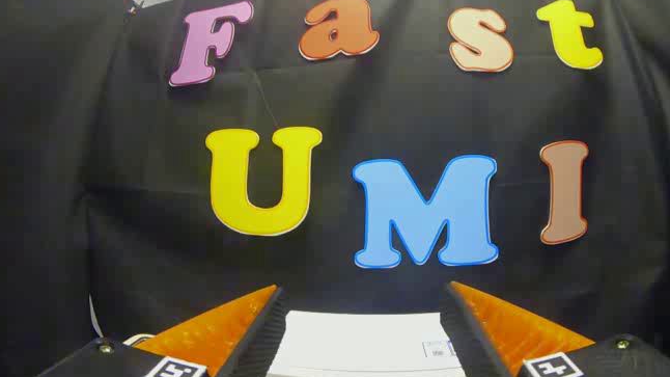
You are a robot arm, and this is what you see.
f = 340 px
In this image, the depth of pixel [208, 171] is roughly 31.9 inches.
Looking through the camera, pixel [131, 183] is about 32.4 inches away.
In this image, pixel [138, 84] is behind pixel [529, 247] by roughly 7.7 inches.
The camera depth at pixel [80, 243] is 30.6 inches.
Seen from the camera, pixel [244, 101] lies at a depth of 32.5 inches.
Pixel [369, 209] has a depth from the camera of 29.3 inches.
The 3D distance between pixel [138, 84] and pixel [208, 171] comes to 16.9 inches.
As the crow flies, pixel [529, 247] to pixel [80, 243] is 46.9 inches.
